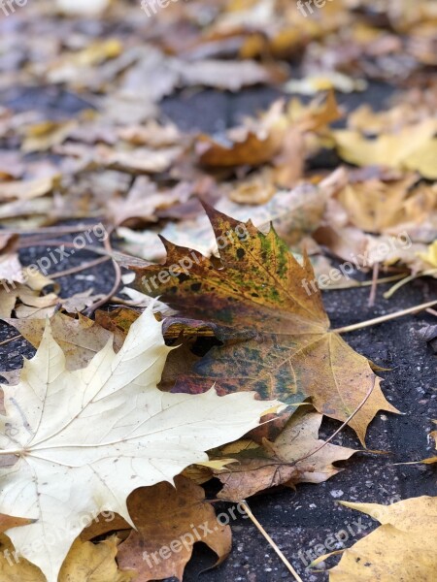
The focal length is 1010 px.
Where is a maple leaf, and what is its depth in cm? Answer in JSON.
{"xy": [265, 323], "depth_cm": 53.4}
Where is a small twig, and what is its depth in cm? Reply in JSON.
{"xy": [115, 285], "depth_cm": 60.9}
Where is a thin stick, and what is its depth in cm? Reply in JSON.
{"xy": [340, 428], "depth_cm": 48.9}
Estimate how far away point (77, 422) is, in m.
0.474
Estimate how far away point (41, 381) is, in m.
0.485
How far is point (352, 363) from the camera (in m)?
0.527
